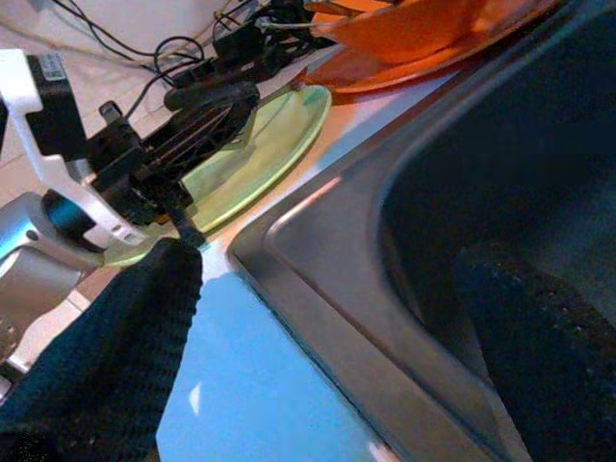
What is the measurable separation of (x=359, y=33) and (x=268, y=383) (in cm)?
27.3

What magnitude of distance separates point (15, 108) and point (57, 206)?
0.210ft

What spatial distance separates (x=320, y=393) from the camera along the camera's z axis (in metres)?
0.143

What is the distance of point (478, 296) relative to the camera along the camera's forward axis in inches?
3.48

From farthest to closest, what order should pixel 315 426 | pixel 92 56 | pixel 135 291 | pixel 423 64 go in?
pixel 92 56
pixel 423 64
pixel 315 426
pixel 135 291

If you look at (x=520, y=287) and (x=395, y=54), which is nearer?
(x=520, y=287)

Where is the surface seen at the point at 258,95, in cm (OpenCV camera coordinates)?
(-3.1, -8.3, 24.8)

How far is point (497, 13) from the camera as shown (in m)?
0.319

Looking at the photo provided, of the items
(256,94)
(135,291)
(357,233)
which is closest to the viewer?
(135,291)

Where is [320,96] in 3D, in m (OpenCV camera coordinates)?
(0.011, -0.114, 0.342)

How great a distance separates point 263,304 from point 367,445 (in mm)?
89

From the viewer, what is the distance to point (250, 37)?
56.6cm

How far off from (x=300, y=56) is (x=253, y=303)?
471mm

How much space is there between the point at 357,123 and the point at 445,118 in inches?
2.80

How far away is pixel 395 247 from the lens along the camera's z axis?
0.210 meters

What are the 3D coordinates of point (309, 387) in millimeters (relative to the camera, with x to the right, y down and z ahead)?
(1, 61, 147)

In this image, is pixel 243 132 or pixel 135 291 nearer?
pixel 135 291

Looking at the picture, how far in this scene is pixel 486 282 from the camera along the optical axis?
3.33 inches

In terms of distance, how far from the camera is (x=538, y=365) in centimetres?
6.8

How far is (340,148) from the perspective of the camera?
28.5 centimetres

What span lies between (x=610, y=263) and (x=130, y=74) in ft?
2.500

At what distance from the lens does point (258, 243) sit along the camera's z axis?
231 mm

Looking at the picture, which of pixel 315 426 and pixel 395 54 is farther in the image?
pixel 395 54
